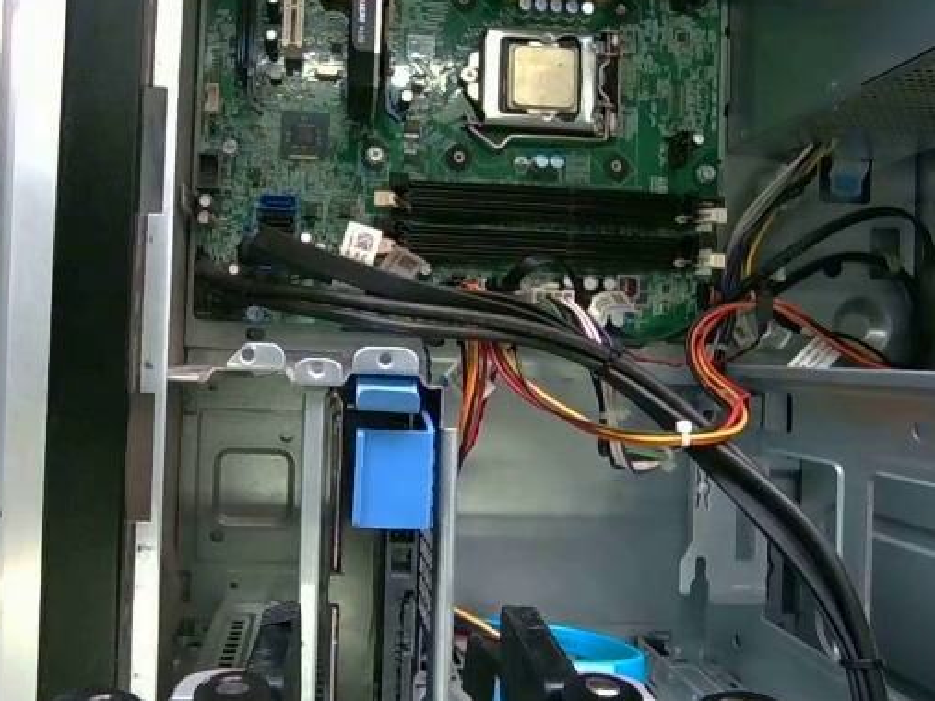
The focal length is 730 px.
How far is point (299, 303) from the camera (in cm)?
27.0
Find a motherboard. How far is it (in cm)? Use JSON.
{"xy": [460, 83], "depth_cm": 34.0}
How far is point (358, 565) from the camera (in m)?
0.198
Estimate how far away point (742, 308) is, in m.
0.311
